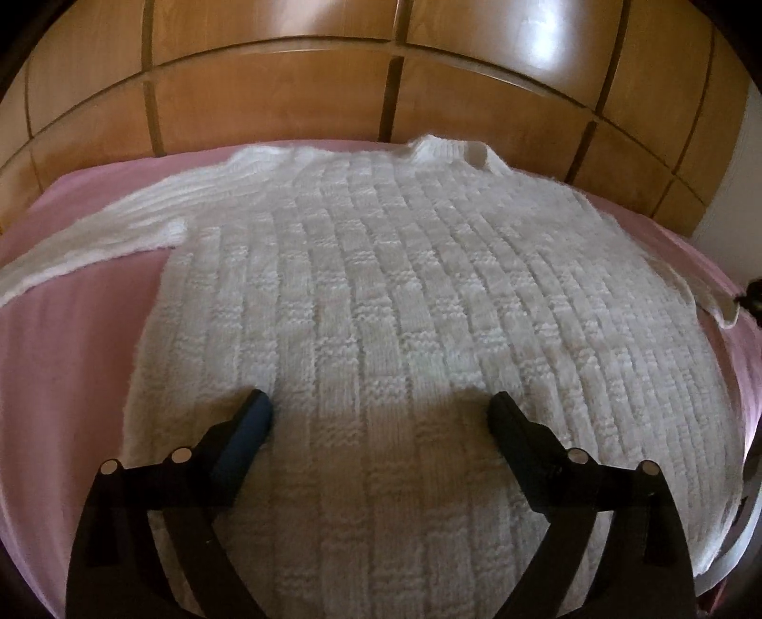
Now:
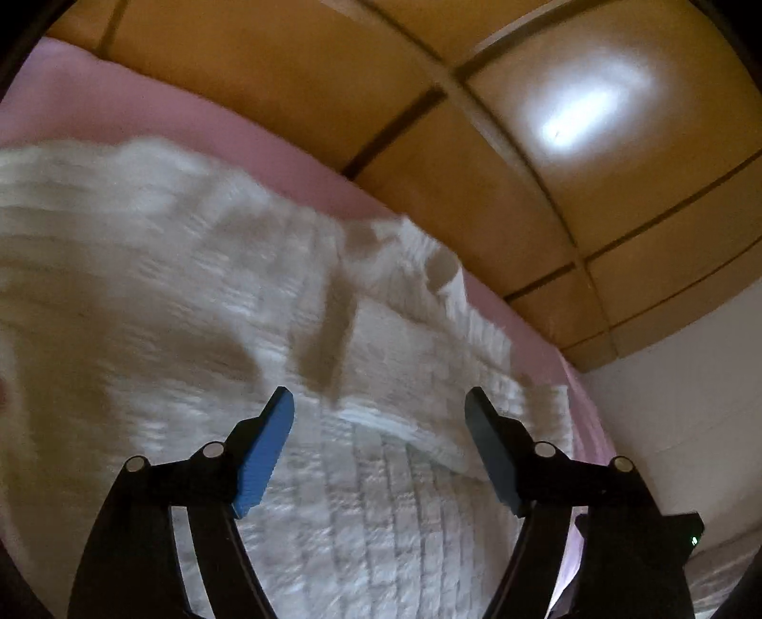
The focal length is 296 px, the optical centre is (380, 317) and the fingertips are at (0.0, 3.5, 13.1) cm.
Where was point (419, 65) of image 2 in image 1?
[375, 51]
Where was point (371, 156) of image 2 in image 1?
[390, 120]
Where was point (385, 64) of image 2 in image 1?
[357, 63]
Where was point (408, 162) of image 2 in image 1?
[417, 111]
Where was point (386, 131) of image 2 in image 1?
[388, 100]
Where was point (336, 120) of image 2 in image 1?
[354, 111]
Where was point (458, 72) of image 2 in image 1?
[398, 40]
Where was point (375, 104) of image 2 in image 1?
[370, 90]
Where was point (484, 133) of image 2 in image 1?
[457, 65]
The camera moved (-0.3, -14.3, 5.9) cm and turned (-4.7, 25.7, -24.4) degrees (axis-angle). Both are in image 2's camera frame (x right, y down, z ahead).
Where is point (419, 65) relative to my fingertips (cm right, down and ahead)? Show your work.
In image 1: (375, 51)
Lens distortion: too large to triangulate
Depth by eye ≈ 18.5 cm
Right of the camera ≈ 3.4 cm
Down from the camera ≈ -21.9 cm
From the fingertips = (right, down, depth) - fingertips = (3.4, -21.9, 18.5) - (0.0, 3.5, 13.1) = (3.4, -25.4, 5.4) cm
Is that point where the fingertips would close? no
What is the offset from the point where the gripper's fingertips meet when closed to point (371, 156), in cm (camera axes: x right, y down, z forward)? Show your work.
In image 1: (390, 120)
Lens distortion: too large to triangulate
Depth by eye ≈ 27.1 cm
Right of the camera ≈ -0.9 cm
Down from the camera ≈ -16.5 cm
From the fingertips = (right, down, depth) - fingertips = (-0.9, -16.5, 27.1) - (0.0, 3.5, 13.1) = (-0.9, -20.0, 14.0) cm
Is that point where the fingertips would close? no
